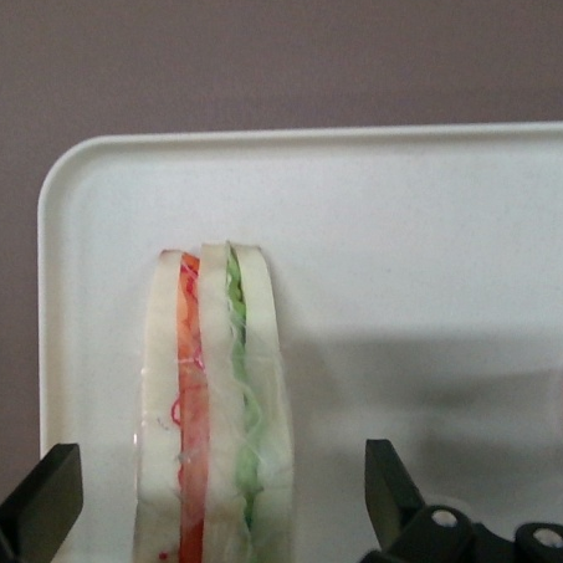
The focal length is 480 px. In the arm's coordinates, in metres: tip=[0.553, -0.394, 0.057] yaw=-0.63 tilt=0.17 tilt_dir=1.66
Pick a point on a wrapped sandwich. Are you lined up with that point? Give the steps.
Wrapped sandwich: pixel (215, 402)
Where the gripper would land: (220, 426)
Gap right in the picture ~ 0.000 m
Gap up in the picture ~ 0.011 m
Picture right, in the arm's axes = (cos(yaw), sin(yaw)) = (cos(-0.63), sin(-0.63)) = (0.808, -0.589)
Picture up, in the arm's axes = (-sin(yaw), cos(yaw)) = (0.589, 0.808)
Move = gap right * picture right + gap up * picture up = 0.000 * (0.808, -0.589) + 0.011 * (0.589, 0.808) = (0.006, 0.009) m
Target = tip + move = (0.553, -0.394) + (0.006, 0.009) = (0.559, -0.385) m
Length of the move = sqrt(0.006**2 + 0.009**2) = 0.011 m
Lined up (within 0.02 m)? 0.011 < 0.02, so yes
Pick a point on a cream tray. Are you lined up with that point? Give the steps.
Cream tray: pixel (451, 240)
Where the gripper would land: (220, 426)
Gap right in the picture ~ 0.091 m
Gap up in the picture ~ 0.063 m
Picture right, in the arm's axes = (cos(yaw), sin(yaw)) = (cos(-0.63), sin(-0.63)) = (0.808, -0.589)
Picture up, in the arm's axes = (-sin(yaw), cos(yaw)) = (0.589, 0.808)
Move = gap right * picture right + gap up * picture up = 0.091 * (0.808, -0.589) + 0.063 * (0.589, 0.808) = (0.111, -0.003) m
Target = tip + move = (0.553, -0.394) + (0.111, -0.003) = (0.664, -0.397) m
Length of the move = sqrt(0.111**2 + (-0.003)**2) = 0.111 m
Lined up (within 0.02 m)? 0.111 >= 0.02, so no
